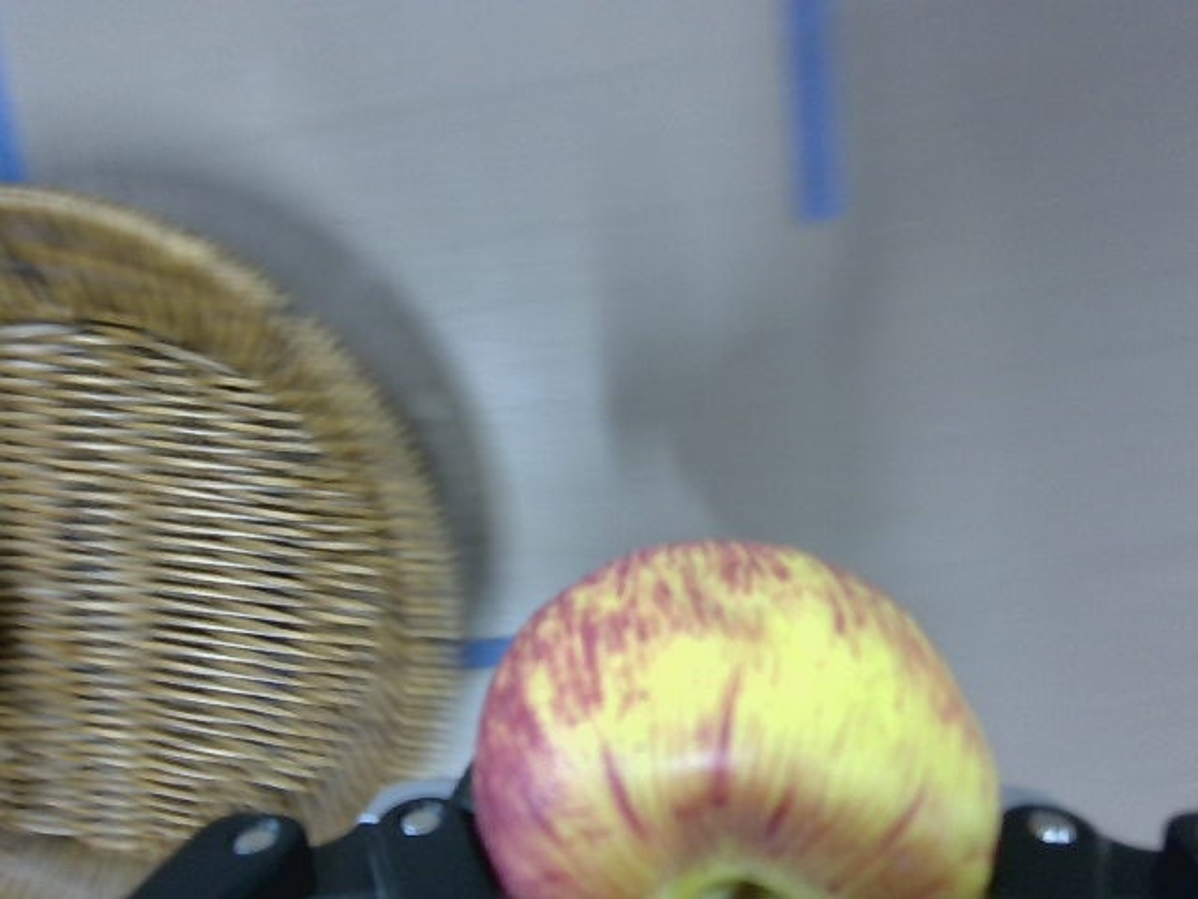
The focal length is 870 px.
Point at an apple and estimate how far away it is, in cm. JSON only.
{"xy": [721, 720], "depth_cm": 9.5}
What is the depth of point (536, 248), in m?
0.248
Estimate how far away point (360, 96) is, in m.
0.244
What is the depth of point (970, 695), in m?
0.260
